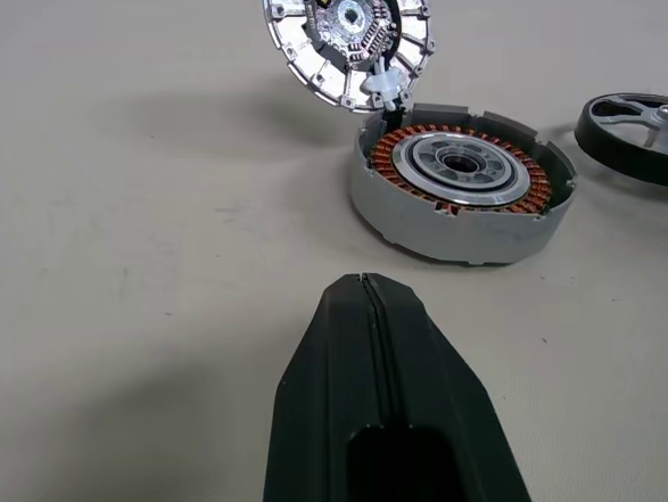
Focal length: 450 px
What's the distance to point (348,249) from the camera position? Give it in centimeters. 17.7
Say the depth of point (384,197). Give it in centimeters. 17.4
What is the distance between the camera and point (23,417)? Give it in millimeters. 114
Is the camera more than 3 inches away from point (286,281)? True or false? true
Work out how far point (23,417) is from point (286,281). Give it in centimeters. 8.6
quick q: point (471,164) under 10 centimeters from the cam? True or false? false
